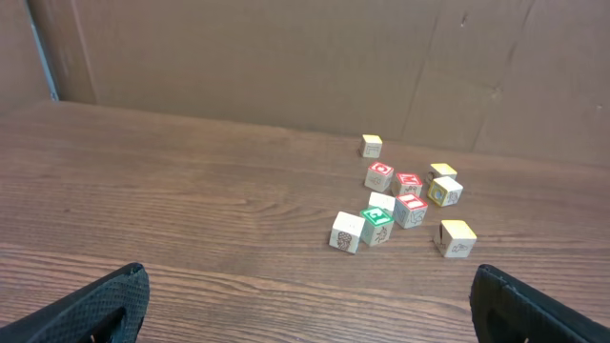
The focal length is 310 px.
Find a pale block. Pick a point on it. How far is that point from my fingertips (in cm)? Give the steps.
Where the fingertips would meet: at (302, 281), depth ≈ 9.5 cm
Pale block: at (454, 236), depth ≈ 33.7 cm
Ahead = object depth - fingertip depth = 33.7 - 9.5 = 24.2 cm
Right of the fingertips ≈ 16.3 cm
Down from the fingertips ≈ 3.7 cm
Straight-line distance = sqrt(ahead^2 + right^2 + down^2) = sqrt(24.2^2 + 16.3^2 + 3.7^2) = 29.4 cm
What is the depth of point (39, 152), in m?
0.445
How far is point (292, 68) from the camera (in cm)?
57.7
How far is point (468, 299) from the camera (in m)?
0.090
